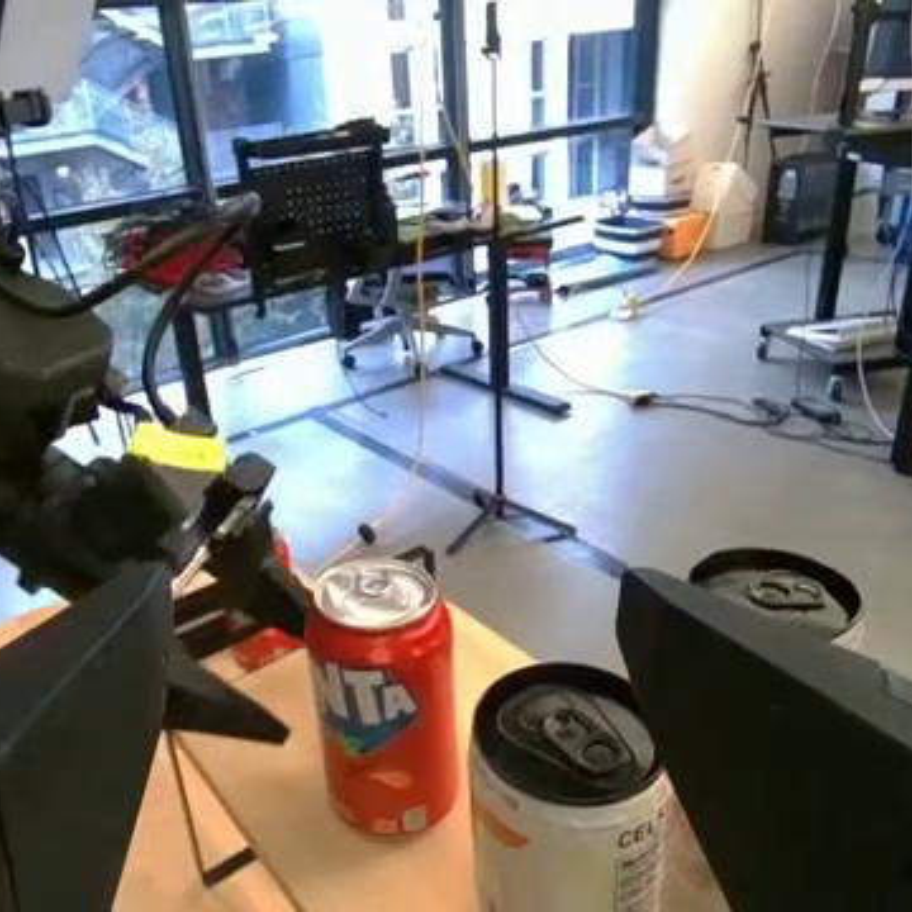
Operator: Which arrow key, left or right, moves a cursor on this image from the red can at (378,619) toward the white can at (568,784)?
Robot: right
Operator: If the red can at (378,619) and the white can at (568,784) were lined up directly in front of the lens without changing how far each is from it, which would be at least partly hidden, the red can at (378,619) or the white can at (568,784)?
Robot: the red can
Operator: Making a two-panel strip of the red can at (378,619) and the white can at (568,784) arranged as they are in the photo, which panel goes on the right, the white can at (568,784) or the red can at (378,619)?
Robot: the white can
